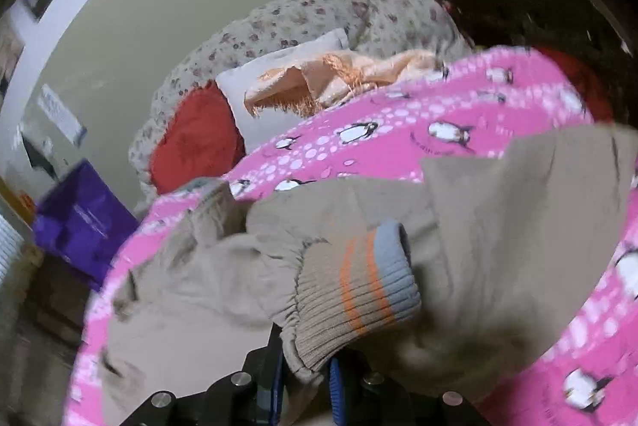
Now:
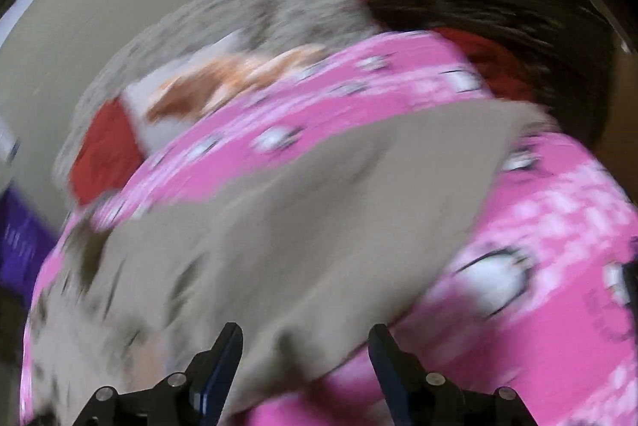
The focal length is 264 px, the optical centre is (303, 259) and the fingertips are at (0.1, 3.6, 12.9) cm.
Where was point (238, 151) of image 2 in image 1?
[410, 139]
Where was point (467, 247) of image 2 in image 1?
[620, 243]
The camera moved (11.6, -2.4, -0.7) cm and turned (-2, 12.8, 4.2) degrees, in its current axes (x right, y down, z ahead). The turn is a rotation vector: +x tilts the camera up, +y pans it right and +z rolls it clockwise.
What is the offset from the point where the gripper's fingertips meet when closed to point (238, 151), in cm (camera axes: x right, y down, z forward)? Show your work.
Match in image 1: (410, 139)
Lens distortion: too large to triangulate
Depth by eye ≈ 26.2 cm
Right of the camera ≈ -6.9 cm
Down from the camera ≈ -11.6 cm
Offset = (right, down, depth) - fingertips = (-6.9, -11.6, 26.2) - (0.1, 3.6, 12.9) = (-7.0, -15.2, 13.3) cm
Between the fingers? no
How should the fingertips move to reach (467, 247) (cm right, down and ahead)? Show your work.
Match in image 1: (620, 243)
Lens distortion: too large to triangulate
Depth by eye ≈ 14.9 cm
Right of the camera ≈ 10.8 cm
Down from the camera ≈ -0.8 cm
Offset = (right, down, depth) - fingertips = (10.8, -0.8, 14.9) - (0.1, 3.6, 12.9) = (10.7, -4.4, 2.0) cm
Between the fingers? no
